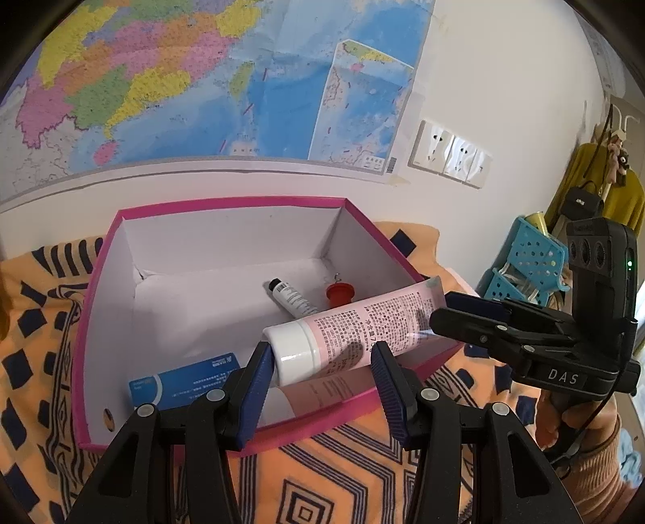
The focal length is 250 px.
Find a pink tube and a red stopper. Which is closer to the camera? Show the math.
Pink tube: pixel (363, 327), depth ≈ 13.8 cm
Red stopper: pixel (341, 293), depth ≈ 30.4 cm
Comparison: 13.8 < 30.4
Closer to the camera: pink tube
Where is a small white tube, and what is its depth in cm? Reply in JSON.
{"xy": [292, 298], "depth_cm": 28.3}
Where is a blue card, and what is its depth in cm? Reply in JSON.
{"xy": [181, 381], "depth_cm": 17.4}
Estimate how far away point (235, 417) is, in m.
0.07
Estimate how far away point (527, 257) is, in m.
0.63
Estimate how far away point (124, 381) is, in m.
0.16
